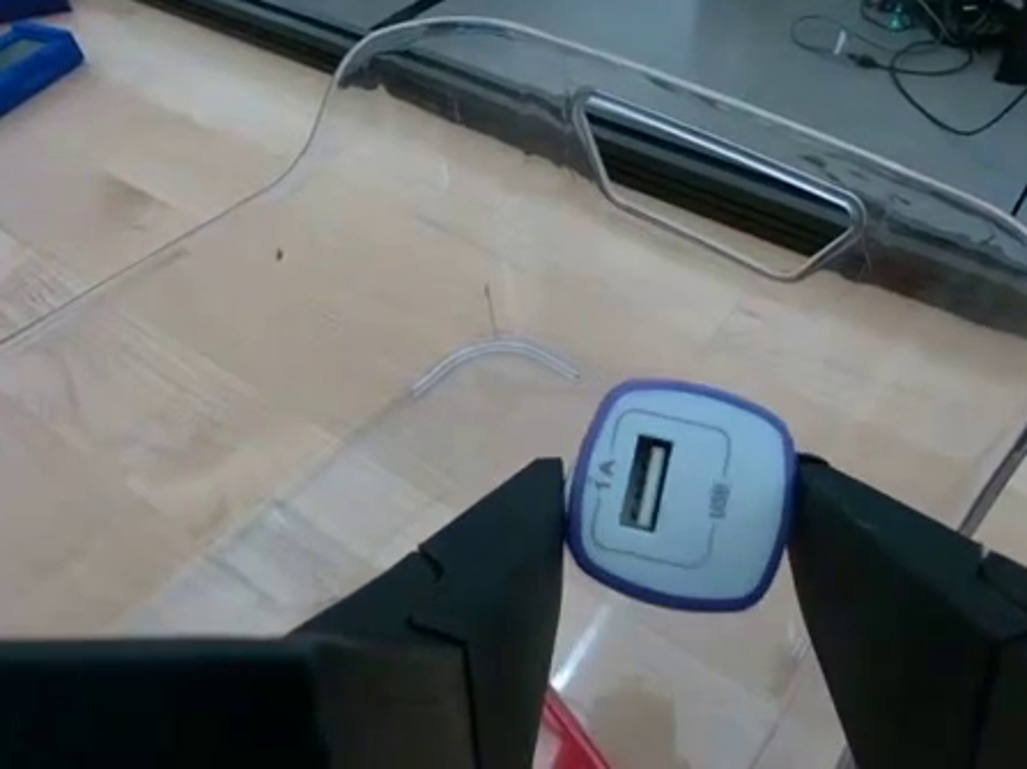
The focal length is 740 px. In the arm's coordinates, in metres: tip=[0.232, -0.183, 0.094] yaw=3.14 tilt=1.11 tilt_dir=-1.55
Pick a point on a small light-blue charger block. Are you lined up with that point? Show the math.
Small light-blue charger block: at (681, 494)
Going straight down, the gripper lands at: (672, 484)
Offset right in the image ≈ 0.001 m
Offset up in the image ≈ -0.007 m
Image right, in the arm's axes = (cos(yaw), sin(yaw)) = (cos(3.14), sin(3.14)) = (-1.000, 0.002)
Image up, in the arm's axes = (-sin(yaw), cos(yaw)) = (-0.002, -1.000)
Move = offset right * image right + offset up * image up = 0.001 * (-1.000, 0.002) + (-0.007) * (-0.002, -1.000) = (-0.001, 0.007) m
Target = tip + move = (0.232, -0.183) + (-0.001, 0.007) = (0.231, -0.176) m
Distance to move = sqrt((-0.001)^2 + 0.007^2) = 0.007 m
Lined up (within 0.02 m)? 0.007 < 0.02, so yes
